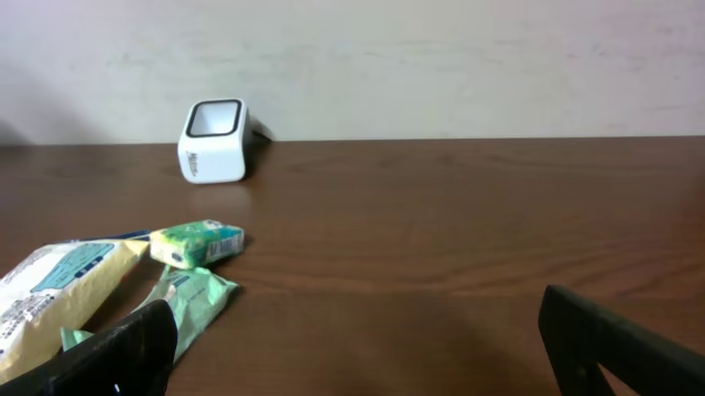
<question>Along the approach vector, what's the offset from the TCP to the mint packet seen at column 194, row 290 (inches)?</question>
<answer>6.2 inches.</answer>
<question>How far sideways must you move the gripper to be aligned with the mint packet seen at column 194, row 290 (inches)?</question>
<answer>About 5.0 inches left, I think.</answer>
